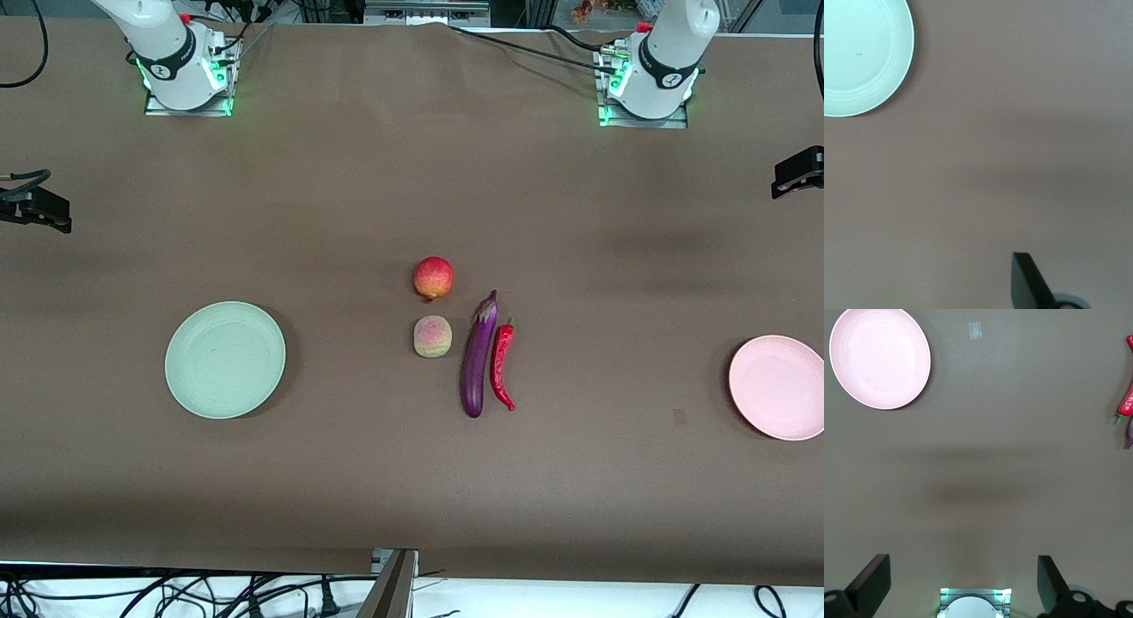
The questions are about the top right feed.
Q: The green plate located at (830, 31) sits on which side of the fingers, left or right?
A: left
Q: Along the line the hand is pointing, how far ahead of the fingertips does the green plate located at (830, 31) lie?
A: 0.355 metres
